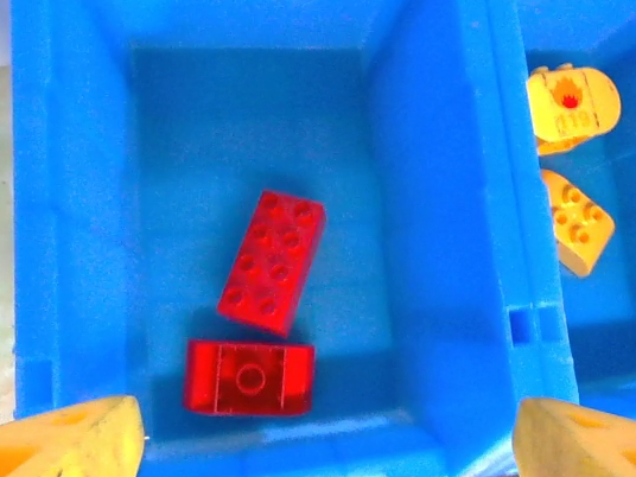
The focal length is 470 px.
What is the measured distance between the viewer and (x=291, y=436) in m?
0.229

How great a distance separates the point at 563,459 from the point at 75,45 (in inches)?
7.19

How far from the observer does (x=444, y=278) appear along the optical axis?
0.187 m

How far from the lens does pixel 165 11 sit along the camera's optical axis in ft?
0.738

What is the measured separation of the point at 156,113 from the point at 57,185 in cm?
12.1

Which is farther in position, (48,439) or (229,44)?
(229,44)

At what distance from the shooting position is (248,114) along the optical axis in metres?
0.255

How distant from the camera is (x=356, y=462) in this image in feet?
0.618

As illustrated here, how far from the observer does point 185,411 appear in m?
0.227

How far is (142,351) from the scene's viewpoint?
21.8 cm

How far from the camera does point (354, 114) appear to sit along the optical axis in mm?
265

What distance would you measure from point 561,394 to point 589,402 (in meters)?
0.116

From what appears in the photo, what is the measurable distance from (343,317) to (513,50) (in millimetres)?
148

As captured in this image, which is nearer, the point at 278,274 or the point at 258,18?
the point at 278,274

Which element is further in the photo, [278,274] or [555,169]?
[555,169]

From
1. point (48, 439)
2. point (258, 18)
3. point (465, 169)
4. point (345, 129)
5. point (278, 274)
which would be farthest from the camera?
point (345, 129)

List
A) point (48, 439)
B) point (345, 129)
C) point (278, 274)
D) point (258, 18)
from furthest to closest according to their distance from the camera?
point (345, 129)
point (258, 18)
point (278, 274)
point (48, 439)

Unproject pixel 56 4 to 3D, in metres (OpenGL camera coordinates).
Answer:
(-0.082, 0.073, -0.146)

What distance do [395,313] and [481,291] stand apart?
0.089 m

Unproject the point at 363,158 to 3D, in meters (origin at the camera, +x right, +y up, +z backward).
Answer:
(0.026, 0.045, -0.262)

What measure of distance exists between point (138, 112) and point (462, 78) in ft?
0.547

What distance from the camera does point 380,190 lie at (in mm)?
259

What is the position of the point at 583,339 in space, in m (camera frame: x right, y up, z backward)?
(0.155, -0.059, -0.268)
